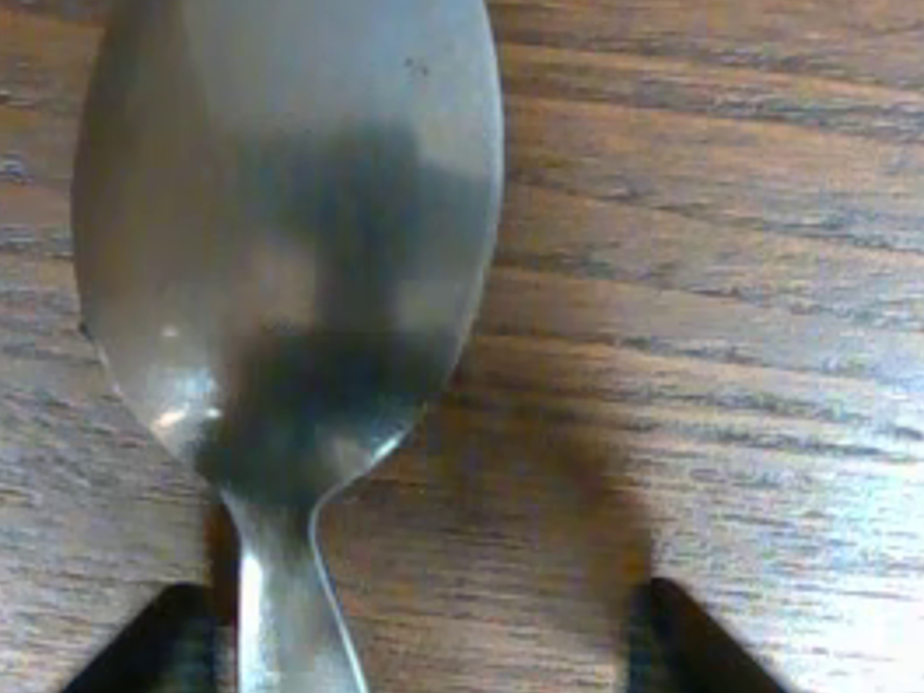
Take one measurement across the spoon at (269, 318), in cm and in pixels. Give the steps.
Physical size ~ 2.8 cm
Edges: (83, 287), (456, 350)
Size in the image = sqrt((456 - 83)**2 + (350 - 287)**2) = 378 px
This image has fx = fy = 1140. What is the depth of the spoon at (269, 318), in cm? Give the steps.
Distance = focal length * physical size / size in the image = 1140 * 2.8 / 378 = 8.4 cm
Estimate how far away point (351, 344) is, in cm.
8.2
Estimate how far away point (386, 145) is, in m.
0.077
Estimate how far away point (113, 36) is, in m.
0.078
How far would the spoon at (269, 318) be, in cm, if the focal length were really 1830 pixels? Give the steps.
Distance = focal length * physical size / size in the image = 1830 * 2.8 / 378 = 13.6 cm
